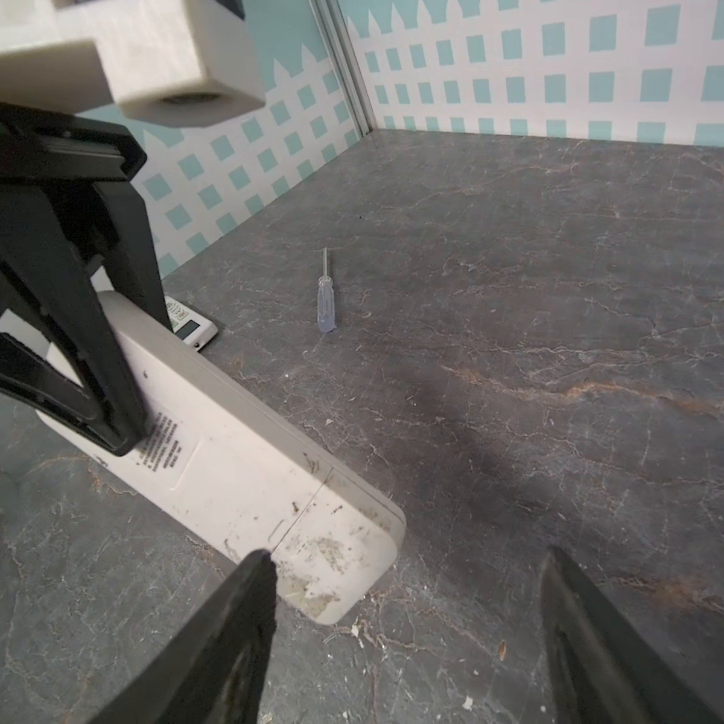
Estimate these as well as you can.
To center the gripper on the thin screwdriver, go left or right?
Left.
In the direction the gripper is pointing, how far off is the thin screwdriver (cm)?
31cm.
